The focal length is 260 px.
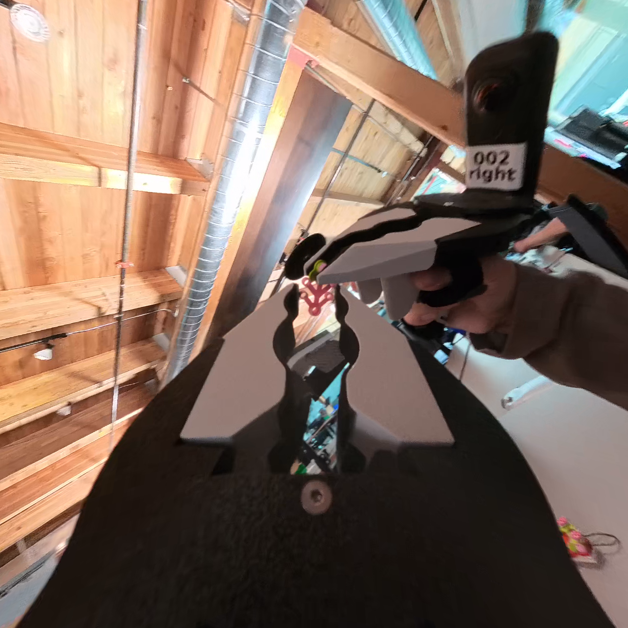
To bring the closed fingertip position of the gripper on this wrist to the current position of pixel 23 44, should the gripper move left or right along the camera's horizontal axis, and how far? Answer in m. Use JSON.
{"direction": "left", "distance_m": 1.523}

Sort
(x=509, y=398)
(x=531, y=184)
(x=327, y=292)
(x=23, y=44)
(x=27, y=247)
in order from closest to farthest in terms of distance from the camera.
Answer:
(x=327, y=292) < (x=531, y=184) < (x=509, y=398) < (x=23, y=44) < (x=27, y=247)

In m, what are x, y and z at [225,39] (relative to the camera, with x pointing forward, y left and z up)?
(1.975, 0.661, 2.058)

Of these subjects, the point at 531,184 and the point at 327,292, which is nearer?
the point at 327,292

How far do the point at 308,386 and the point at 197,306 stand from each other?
7.830 feet

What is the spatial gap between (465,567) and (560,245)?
207.1cm

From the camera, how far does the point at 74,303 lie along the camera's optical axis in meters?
2.286

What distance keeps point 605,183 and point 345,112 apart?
1.523m

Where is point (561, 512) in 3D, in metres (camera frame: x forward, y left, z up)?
(0.324, -0.304, -0.244)

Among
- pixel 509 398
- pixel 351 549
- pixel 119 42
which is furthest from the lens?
pixel 119 42

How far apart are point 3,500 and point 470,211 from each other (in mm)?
6304

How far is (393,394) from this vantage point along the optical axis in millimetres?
75

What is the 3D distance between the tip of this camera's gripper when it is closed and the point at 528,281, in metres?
0.160

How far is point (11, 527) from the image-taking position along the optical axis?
4.286m

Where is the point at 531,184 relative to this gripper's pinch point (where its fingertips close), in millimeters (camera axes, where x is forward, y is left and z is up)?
(31, -151, 75)

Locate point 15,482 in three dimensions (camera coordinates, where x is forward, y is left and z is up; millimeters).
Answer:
(3864, 4381, -2477)

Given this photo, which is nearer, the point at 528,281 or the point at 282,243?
the point at 528,281

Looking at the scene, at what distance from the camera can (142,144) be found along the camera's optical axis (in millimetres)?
2065

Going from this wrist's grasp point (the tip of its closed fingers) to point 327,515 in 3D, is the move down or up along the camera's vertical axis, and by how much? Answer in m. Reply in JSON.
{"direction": "down", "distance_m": 0.052}

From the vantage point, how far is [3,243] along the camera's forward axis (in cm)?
189.3

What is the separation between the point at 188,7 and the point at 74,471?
19.741 ft

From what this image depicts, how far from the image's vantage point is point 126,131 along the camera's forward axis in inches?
76.63

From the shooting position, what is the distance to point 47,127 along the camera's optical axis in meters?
1.656

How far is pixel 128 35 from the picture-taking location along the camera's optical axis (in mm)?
1624

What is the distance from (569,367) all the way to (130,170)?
2.165 meters

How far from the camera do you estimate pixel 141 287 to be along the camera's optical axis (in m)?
2.748

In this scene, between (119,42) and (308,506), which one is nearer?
(308,506)
